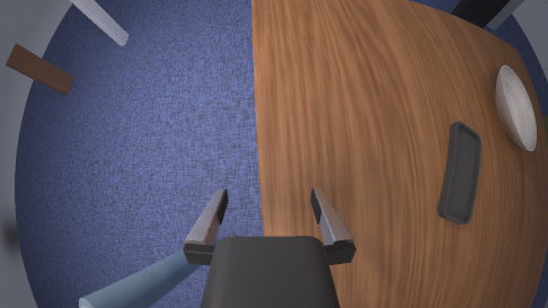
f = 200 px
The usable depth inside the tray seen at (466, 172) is 1 cm.
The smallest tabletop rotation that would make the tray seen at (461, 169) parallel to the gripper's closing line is 69 degrees.
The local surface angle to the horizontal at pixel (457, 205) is 0 degrees.
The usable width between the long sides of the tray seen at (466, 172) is 5 cm.
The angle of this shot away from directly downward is 10 degrees.
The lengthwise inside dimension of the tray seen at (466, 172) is 12 cm.
